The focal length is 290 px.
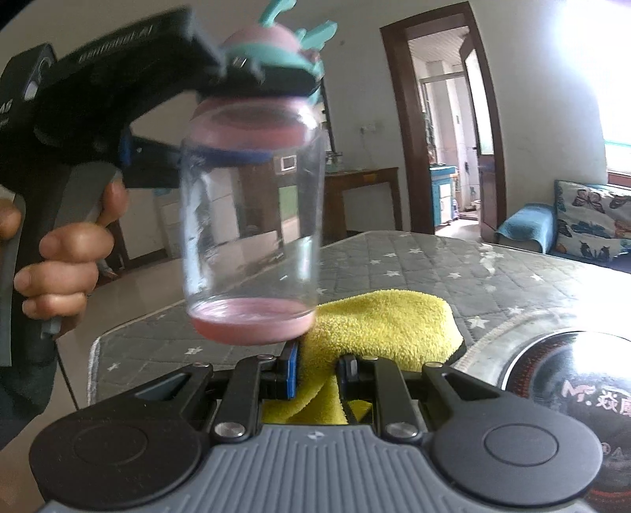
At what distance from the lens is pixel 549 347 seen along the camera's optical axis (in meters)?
0.214

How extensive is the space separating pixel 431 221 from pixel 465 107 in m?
2.303

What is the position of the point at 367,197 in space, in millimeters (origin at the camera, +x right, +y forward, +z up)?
(463, 2567, 710)

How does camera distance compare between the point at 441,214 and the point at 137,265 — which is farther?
the point at 137,265

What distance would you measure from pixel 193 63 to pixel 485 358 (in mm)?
290

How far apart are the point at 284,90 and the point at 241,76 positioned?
0.022 meters

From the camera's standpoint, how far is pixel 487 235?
237.7cm

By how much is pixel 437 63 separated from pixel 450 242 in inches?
159.28

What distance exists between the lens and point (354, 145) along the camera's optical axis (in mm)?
2477

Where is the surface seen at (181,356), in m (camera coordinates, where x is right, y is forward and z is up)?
(-0.153, 0.306, -0.091)

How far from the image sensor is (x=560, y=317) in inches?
9.67

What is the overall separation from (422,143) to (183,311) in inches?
92.03

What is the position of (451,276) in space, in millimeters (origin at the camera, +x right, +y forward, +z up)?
(197, 400, 0)

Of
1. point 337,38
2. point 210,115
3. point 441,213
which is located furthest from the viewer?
point 441,213

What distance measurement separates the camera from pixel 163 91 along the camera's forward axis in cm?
9.4

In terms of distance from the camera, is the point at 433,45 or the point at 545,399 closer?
the point at 545,399

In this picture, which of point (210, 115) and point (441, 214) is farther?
point (441, 214)

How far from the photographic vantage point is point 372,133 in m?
2.285

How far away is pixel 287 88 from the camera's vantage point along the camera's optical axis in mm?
116

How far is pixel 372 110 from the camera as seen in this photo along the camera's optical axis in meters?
2.191

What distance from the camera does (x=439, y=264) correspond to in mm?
451

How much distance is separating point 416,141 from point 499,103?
0.804m

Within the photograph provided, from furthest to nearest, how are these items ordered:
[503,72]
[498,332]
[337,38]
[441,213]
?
[441,213], [337,38], [503,72], [498,332]
